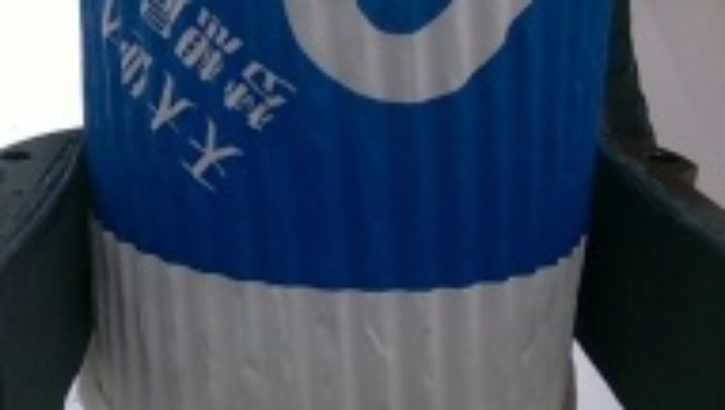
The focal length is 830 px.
estimated 3D distance, the cup near (343, 70) to pixel (233, 85) (cm) = 1
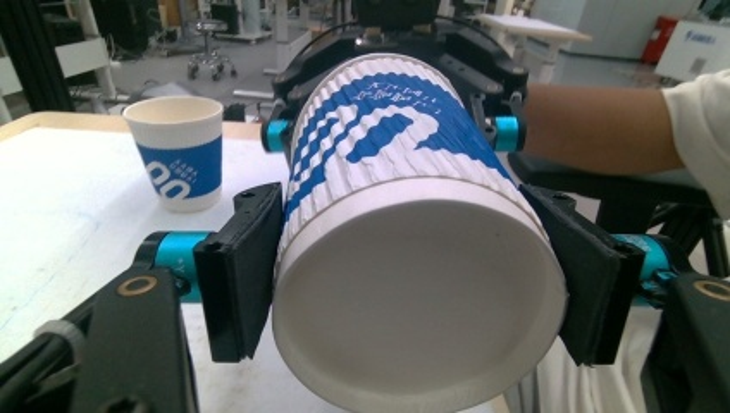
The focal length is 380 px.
estimated 3D distance, pixel (589, 140) to the cup near (405, 258) (cm) = 35
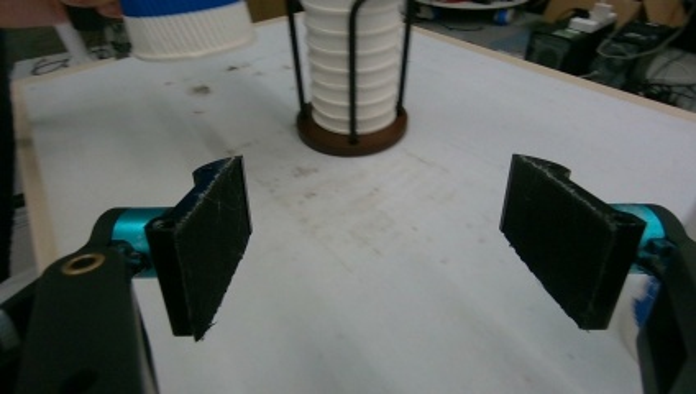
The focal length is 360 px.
estimated 3D distance, the dark round holder near (353, 133) to pixel (309, 191) (cm) = 6
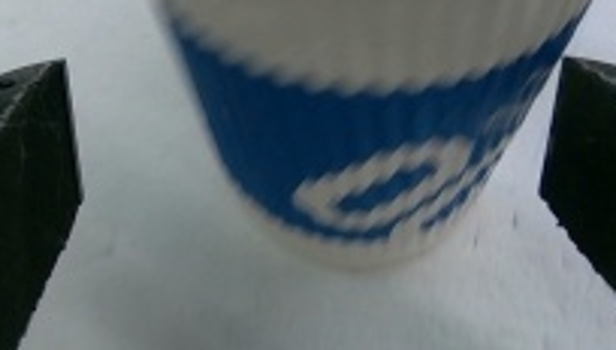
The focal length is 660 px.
estimated 3D distance, pixel (466, 212) to the cup near (391, 31) (cm) = 8
